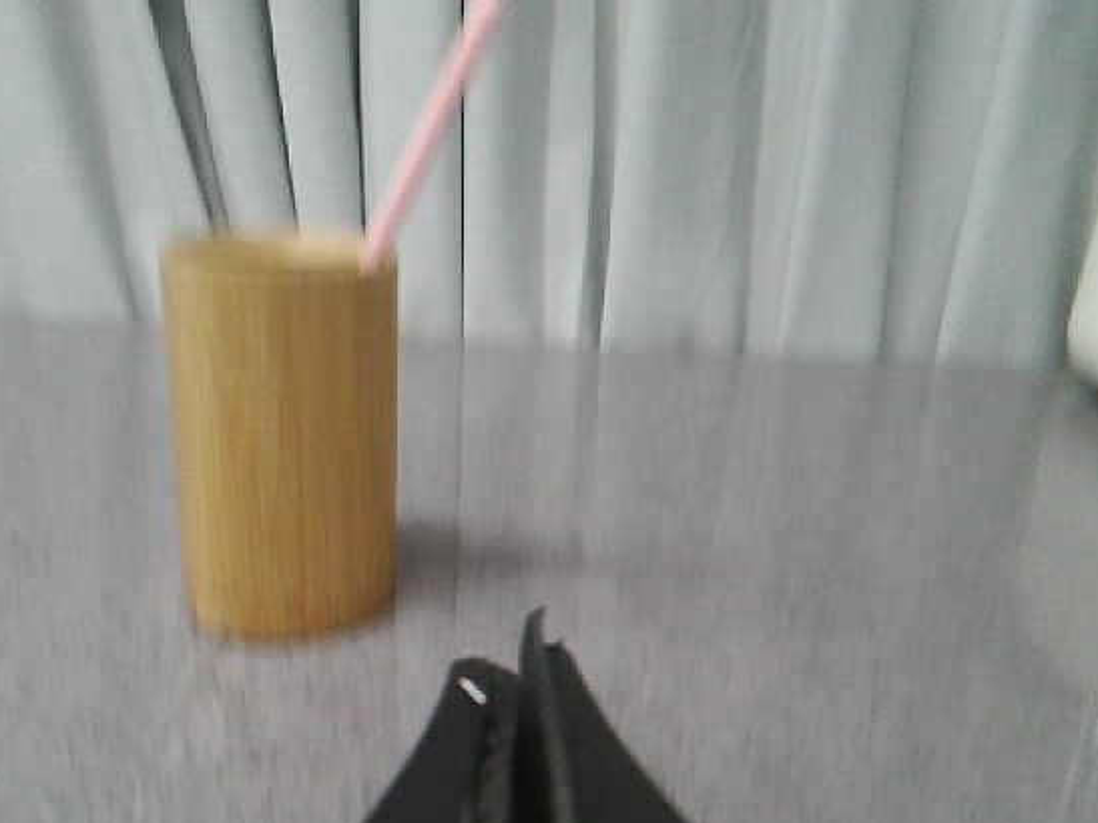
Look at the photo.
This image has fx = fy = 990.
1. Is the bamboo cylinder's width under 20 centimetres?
yes
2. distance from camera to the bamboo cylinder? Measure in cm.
32.0 centimetres
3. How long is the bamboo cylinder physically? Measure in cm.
15.1 centimetres
